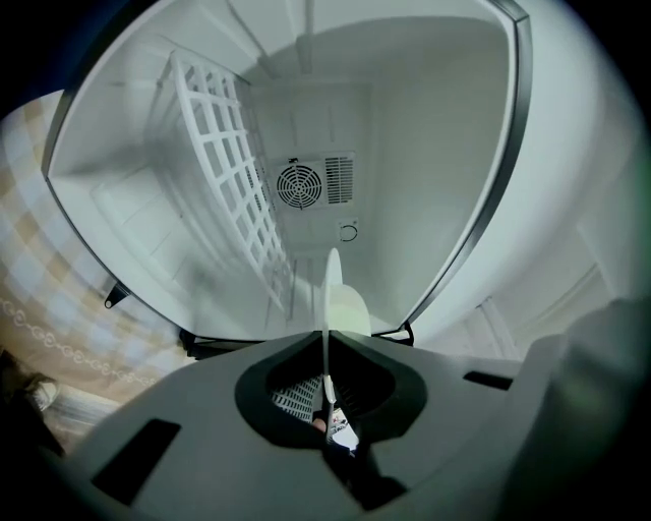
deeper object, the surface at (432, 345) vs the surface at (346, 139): The surface at (432, 345)
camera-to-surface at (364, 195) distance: 28.0 cm
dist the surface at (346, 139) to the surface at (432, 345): 342.2 cm
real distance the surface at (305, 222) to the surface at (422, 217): 22.1 cm
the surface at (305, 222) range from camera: 31.2 cm
